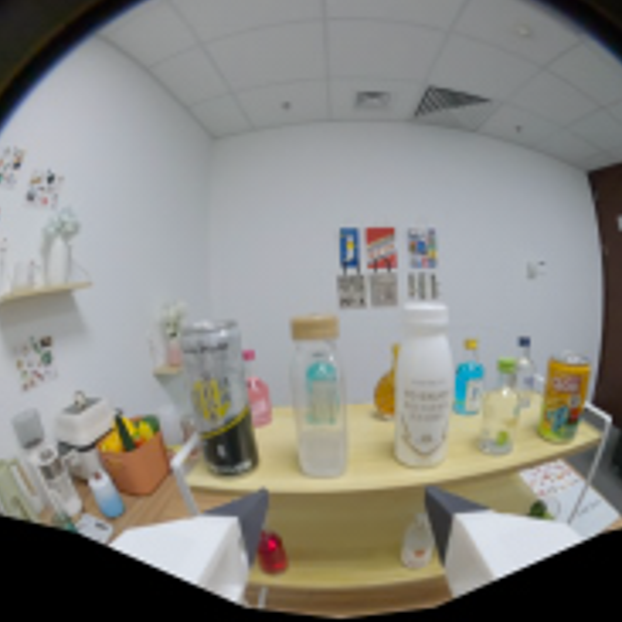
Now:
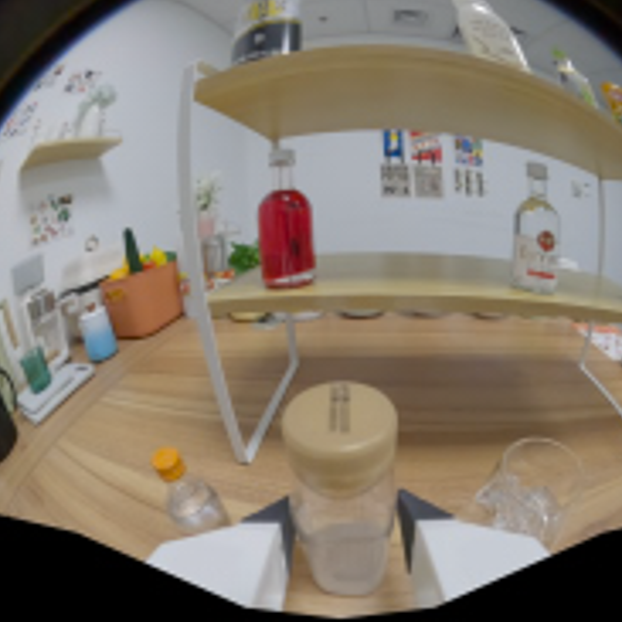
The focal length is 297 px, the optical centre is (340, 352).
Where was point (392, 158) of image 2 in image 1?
[348, 268]
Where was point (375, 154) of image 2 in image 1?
[332, 264]
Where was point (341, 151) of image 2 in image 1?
[300, 263]
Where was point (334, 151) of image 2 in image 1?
[294, 263]
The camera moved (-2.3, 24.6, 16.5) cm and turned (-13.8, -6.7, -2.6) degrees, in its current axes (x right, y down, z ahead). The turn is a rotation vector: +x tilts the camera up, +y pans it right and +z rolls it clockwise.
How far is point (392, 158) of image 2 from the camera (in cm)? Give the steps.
Match in image 1: (348, 268)
Lens distortion: too large to triangulate
Depth by eye: about 161.7 cm
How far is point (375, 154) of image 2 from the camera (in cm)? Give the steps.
Match in image 1: (332, 264)
Lens distortion: too large to triangulate
Depth by eye: about 162.0 cm
